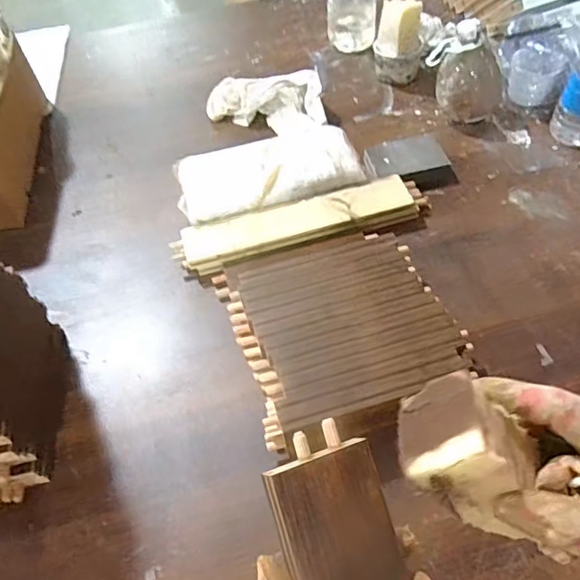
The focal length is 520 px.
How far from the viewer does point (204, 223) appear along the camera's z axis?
64.4cm

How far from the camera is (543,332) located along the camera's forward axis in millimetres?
559

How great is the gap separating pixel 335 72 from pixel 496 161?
0.31 m

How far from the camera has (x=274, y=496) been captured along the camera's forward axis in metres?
0.29

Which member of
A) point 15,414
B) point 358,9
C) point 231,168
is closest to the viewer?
point 15,414

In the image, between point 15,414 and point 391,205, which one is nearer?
point 15,414

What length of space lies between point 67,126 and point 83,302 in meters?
0.35

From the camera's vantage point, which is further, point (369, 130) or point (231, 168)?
point (369, 130)

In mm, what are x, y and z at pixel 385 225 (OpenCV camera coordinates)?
(118, -80, 647)

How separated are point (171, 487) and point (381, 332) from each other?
249 millimetres

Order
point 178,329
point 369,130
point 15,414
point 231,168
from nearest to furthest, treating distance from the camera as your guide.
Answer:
point 15,414, point 178,329, point 231,168, point 369,130

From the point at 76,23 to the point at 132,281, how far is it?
229.7 centimetres

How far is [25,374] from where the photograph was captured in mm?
526

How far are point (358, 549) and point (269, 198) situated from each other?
17.29 inches

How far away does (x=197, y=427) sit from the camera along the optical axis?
1.735 feet

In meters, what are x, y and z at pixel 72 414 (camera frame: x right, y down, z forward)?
(-0.227, 0.130, 0.546)

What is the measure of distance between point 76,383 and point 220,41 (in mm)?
665

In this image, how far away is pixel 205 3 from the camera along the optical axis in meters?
2.60

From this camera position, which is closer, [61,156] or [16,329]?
[16,329]

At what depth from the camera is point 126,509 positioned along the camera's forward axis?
48.7 cm

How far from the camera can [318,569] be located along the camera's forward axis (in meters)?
0.28

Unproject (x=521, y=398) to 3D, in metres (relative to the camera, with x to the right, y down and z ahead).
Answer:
(0.120, 0.056, 0.270)

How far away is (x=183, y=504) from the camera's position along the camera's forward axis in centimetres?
48.6
